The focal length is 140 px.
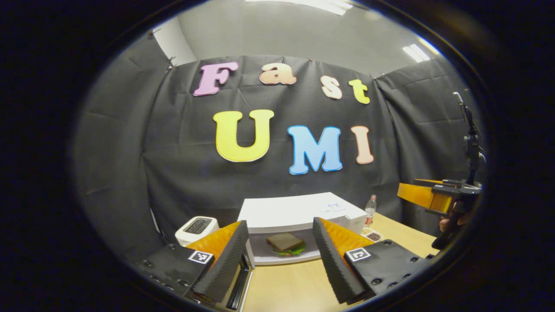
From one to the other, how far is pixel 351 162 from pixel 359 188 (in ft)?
0.738

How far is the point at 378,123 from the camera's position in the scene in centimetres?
92.9

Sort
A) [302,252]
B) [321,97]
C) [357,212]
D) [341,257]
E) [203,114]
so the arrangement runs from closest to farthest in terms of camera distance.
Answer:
1. [341,257]
2. [357,212]
3. [302,252]
4. [203,114]
5. [321,97]

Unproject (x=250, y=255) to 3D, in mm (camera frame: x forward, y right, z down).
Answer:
(379, -98, 389)

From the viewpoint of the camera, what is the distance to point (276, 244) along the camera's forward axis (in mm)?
474

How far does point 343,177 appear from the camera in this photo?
84.1 cm

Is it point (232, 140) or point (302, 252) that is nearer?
point (302, 252)

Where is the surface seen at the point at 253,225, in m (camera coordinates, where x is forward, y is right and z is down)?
(0.351, -0.069, 0.215)

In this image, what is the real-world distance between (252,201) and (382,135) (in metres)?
1.149

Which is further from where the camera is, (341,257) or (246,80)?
(246,80)

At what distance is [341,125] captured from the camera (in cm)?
86.1

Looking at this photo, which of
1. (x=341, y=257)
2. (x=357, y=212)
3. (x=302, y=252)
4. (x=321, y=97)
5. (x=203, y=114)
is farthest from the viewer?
(x=321, y=97)

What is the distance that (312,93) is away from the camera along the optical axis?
0.832 meters

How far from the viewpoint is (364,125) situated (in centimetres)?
90.5

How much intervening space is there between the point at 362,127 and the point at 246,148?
85.4cm

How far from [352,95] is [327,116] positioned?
1.226 ft

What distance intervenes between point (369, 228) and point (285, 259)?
0.499 metres

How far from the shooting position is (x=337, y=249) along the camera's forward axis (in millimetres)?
76

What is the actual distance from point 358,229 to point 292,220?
0.800 feet

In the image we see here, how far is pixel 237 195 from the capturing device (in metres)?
0.709

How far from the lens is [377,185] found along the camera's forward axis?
861 mm

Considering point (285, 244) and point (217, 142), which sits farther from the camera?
point (217, 142)

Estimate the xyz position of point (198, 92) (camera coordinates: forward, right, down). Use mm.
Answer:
(704, -527, -505)
